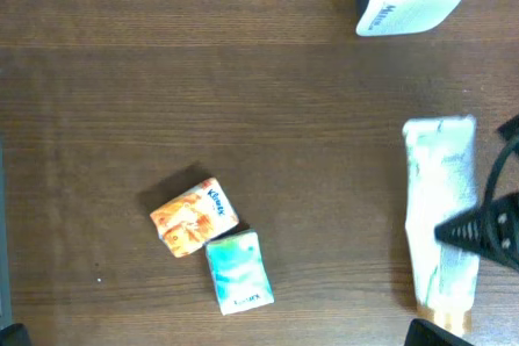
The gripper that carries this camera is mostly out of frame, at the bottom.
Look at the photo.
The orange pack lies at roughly 37.3 centimetres from the camera.
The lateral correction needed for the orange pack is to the left.
